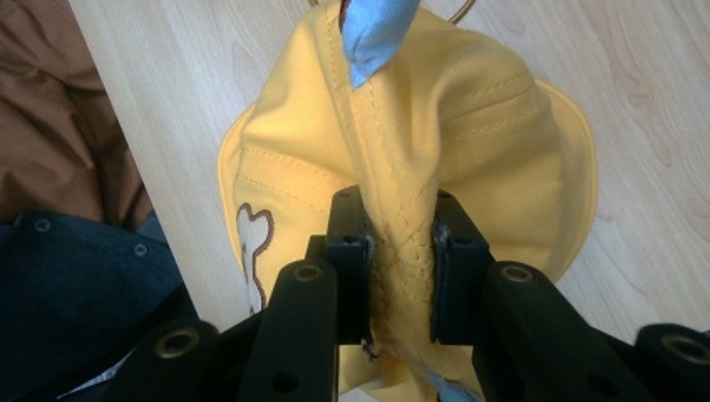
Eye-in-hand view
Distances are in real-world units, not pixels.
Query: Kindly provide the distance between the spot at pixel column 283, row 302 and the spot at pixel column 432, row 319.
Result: 3.9 cm
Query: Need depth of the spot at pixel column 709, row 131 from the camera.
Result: 28.4 cm
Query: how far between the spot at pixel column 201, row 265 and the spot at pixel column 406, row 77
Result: 28.8 cm
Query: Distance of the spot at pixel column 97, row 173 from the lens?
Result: 36.0 cm
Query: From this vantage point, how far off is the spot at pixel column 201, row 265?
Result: 32.3 cm
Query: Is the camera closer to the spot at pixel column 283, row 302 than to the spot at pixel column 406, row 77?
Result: Yes
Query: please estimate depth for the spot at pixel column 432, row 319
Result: 8.6 cm
